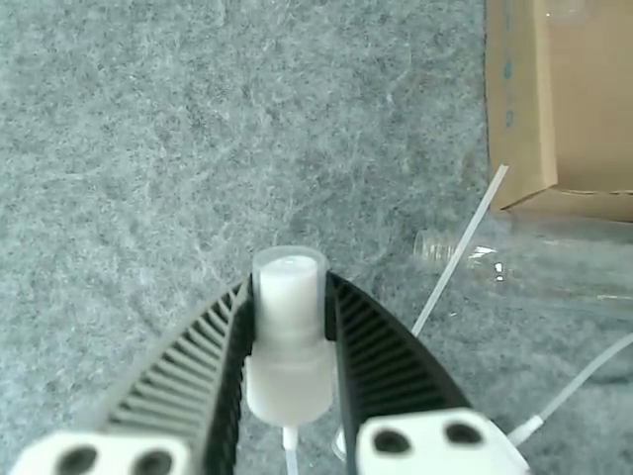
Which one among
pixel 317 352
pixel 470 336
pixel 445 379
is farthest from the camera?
pixel 470 336

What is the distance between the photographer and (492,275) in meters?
0.23

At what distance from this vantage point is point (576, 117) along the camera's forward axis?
26.1 centimetres

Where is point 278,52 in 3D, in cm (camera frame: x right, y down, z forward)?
(-2.3, -11.4, 27.2)

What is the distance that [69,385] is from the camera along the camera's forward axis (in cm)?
23.4

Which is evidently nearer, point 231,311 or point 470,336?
point 231,311

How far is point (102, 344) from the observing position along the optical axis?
23.6 centimetres

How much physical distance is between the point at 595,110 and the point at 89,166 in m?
0.30

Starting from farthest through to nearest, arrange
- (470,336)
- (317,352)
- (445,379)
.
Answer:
1. (470,336)
2. (317,352)
3. (445,379)

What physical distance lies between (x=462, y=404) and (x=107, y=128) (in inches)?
10.02

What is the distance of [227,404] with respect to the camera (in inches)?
3.61

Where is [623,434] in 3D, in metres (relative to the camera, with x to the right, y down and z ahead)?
(0.144, 0.091, 0.208)

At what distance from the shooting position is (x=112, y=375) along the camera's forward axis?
0.23 m

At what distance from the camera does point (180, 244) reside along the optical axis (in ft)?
0.81

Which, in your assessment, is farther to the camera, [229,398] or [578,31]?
[578,31]

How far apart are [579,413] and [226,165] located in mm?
219

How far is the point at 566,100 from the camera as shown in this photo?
0.26 meters

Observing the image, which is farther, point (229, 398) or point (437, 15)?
point (437, 15)

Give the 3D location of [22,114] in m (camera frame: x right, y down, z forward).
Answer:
(-0.176, -0.076, 0.267)

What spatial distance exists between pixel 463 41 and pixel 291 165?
0.12 metres

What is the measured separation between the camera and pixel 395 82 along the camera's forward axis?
0.26 meters

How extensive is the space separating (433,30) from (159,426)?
25.8 centimetres

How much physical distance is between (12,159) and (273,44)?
0.554 feet
